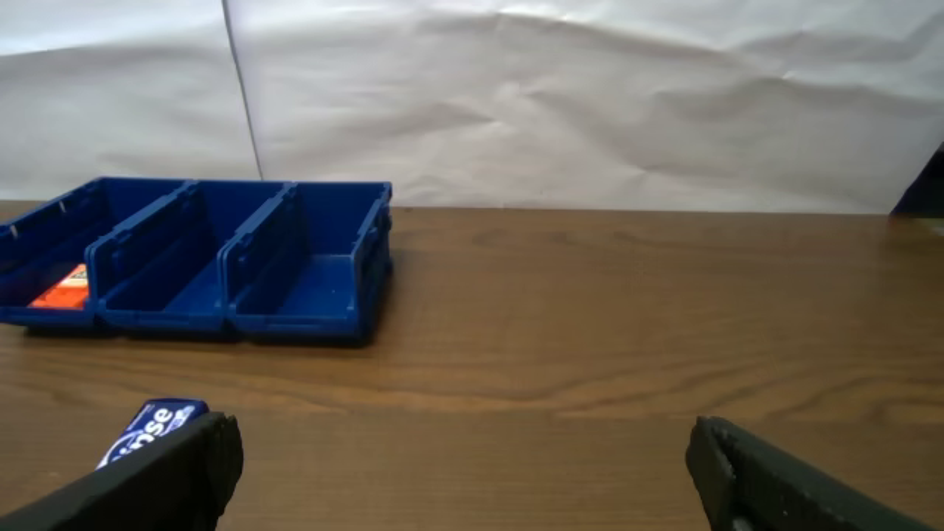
What side-to-side motion aligns the claw with the blue three-compartment tray at (247, 257) (centimetres)? 17.5 left
In the direction the fingers point, how far is the blue three-compartment tray at (247, 257) ahead of the jaws (centimetres)? 25.3
